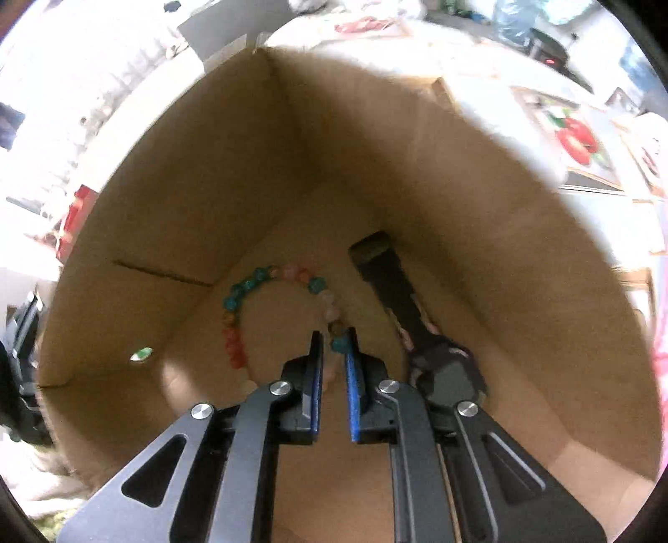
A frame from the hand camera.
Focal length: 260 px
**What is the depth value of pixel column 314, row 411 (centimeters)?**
7.7

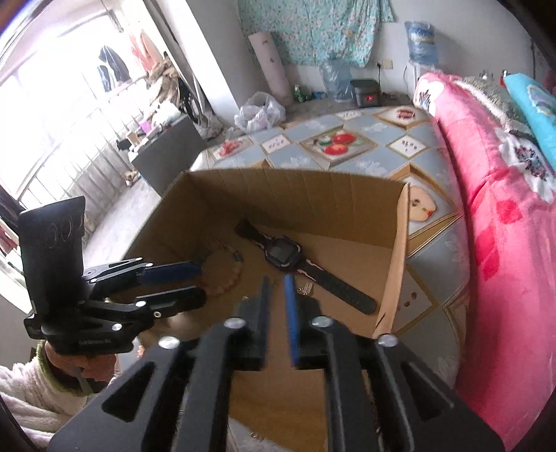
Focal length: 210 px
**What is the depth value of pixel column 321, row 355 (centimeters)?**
6.6

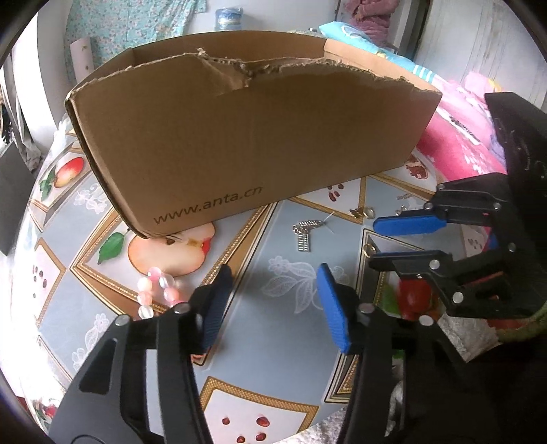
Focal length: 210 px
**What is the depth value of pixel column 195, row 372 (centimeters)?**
9.1

